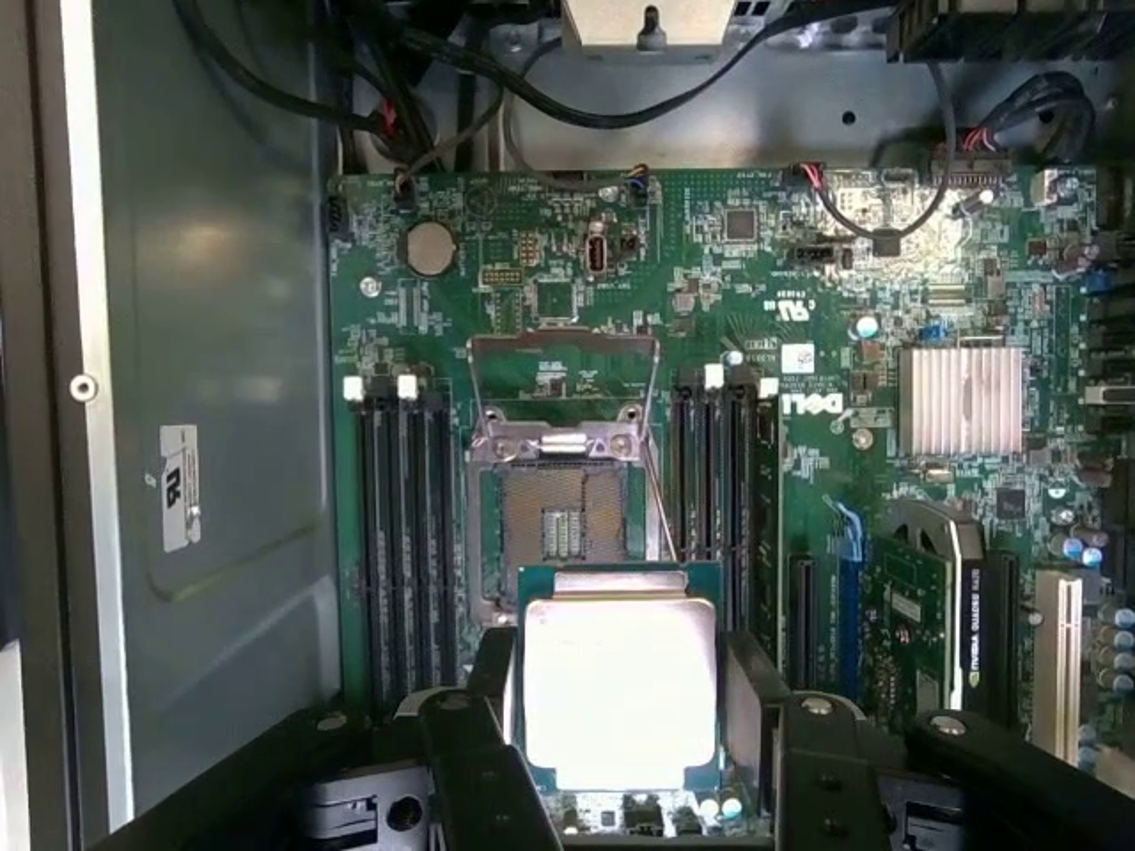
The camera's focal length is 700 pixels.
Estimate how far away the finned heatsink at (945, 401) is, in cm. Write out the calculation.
Physical size: about 4.8 cm
Opposite edges: (900, 401), (1024, 401)
Apparent size = 1024 - 900 = 124 px
Distance = focal length * physical size / apparent size = 700 * 4.8 / 124 = 27.1 cm
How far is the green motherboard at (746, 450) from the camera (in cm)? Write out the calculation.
Physical size: about 30.5 cm
Opposite edges: (336, 450), (1084, 450)
Apparent size = 1084 - 336 = 748 px
Distance = focal length * physical size / apparent size = 700 * 30.5 / 748 = 28.5 cm
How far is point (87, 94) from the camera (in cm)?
12.4
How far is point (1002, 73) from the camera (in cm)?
27.3
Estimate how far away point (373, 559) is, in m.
0.279
